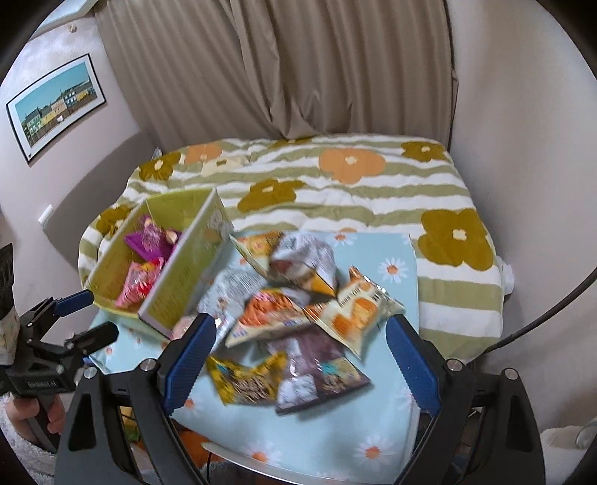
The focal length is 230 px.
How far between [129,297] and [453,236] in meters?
0.863

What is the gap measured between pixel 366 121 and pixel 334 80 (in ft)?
1.032

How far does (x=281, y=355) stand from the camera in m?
0.263

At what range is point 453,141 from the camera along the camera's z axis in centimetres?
97.5

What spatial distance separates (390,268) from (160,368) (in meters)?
0.374

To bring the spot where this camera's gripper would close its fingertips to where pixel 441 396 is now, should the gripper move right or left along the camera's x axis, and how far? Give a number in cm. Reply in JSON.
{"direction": "right", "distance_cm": 4.5}

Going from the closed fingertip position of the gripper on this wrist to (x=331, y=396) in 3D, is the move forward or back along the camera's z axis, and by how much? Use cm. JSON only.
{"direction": "forward", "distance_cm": 10.0}

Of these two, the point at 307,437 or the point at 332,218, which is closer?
the point at 307,437

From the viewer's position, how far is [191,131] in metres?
1.351

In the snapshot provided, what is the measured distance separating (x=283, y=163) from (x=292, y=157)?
0.049m

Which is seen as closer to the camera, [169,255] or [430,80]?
[169,255]

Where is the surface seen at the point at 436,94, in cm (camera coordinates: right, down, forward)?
(76.0, -88.4, 86.3)

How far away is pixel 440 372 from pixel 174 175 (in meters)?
1.434

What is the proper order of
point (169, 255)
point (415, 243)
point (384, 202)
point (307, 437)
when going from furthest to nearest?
1. point (384, 202)
2. point (415, 243)
3. point (169, 255)
4. point (307, 437)

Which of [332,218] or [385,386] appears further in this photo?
[332,218]

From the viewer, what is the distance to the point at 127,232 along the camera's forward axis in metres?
0.444

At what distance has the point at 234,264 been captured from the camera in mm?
452

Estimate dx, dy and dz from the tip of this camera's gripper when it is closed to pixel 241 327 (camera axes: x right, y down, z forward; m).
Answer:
(-0.078, 0.063, 0.159)

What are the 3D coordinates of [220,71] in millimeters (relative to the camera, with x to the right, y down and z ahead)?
(-485, -1119, 1005)

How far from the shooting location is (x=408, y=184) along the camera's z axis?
2.515 feet

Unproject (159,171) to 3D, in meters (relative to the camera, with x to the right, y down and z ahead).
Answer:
(-0.855, -0.498, 1.140)

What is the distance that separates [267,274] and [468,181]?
1.120 m

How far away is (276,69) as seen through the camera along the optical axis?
2.884ft

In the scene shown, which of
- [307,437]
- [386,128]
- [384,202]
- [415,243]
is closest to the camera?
[307,437]

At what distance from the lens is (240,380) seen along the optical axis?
25.6cm

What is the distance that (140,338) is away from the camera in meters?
0.371

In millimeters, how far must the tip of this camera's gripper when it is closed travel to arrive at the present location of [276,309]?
182
